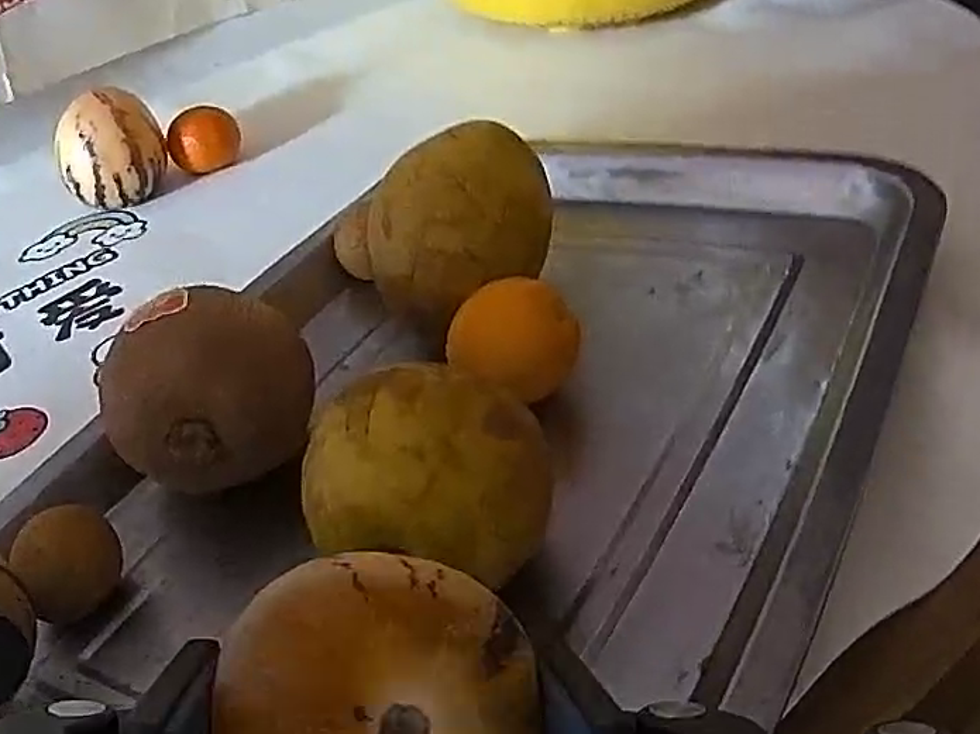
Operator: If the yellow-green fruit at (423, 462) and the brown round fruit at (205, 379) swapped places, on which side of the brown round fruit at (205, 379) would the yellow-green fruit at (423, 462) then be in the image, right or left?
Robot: Left.
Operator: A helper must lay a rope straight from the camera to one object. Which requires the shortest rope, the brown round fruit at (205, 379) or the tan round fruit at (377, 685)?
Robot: The tan round fruit.
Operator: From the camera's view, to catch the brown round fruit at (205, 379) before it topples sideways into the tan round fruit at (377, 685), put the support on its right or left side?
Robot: Right.
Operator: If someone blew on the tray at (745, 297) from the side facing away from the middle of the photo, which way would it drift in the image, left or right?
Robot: Left.
